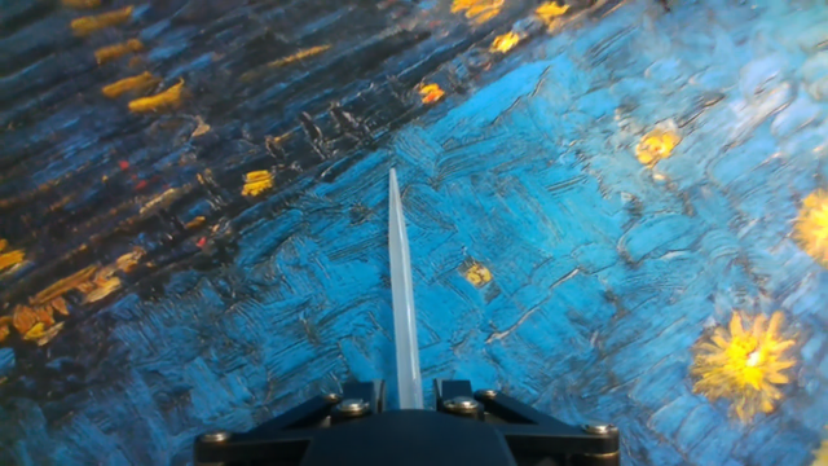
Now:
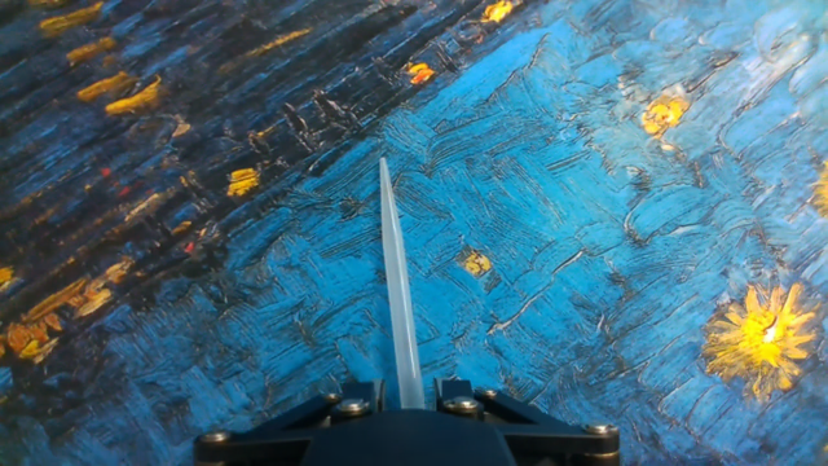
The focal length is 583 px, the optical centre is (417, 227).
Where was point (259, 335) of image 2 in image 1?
[264, 331]
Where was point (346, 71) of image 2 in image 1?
[361, 87]
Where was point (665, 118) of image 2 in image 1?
[658, 150]
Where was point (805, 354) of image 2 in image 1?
[786, 379]
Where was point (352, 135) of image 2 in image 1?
[364, 146]
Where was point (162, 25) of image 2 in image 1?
[188, 32]
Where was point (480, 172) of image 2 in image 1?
[484, 189]
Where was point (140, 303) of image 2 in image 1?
[148, 293]
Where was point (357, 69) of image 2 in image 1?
[372, 85]
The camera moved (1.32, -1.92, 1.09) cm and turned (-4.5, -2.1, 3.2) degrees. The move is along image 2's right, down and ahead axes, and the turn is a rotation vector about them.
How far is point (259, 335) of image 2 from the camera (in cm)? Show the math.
Same point in image 1: (264, 331)
Lens distortion: small
Without the rotation = (264, 331) rotated by (4.5, 2.1, -3.2) degrees = (293, 291)
Parallax in y = 291 - 335 = -44 px
Pixels from centre = 291 - 227 = 64 px
Depth = (focal length * move down - pixels from centre * move ahead) / parallax = (583 * (-1.92) - 64 * 1.09) / (-44) = (-1119.36 - 69.76) / (-44) = -1189.12 / (-44) = 27.0 cm
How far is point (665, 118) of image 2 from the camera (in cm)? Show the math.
Same point in image 1: (658, 150)
Lens distortion: small
Without the rotation = (658, 150) rotated by (4.5, 2.1, -3.2) degrees = (681, 87)
Parallax in y = 87 - 118 = -31 px
Pixels from centre = 87 - 227 = -140 px
Depth = (focal length * move down - pixels from centre * move ahead) / parallax = (583 * (-1.92) - (-140) * 1.09) / (-31) = (-1119.36 - (-152.6)) / (-31) = -966.76 / (-31) = 31.2 cm
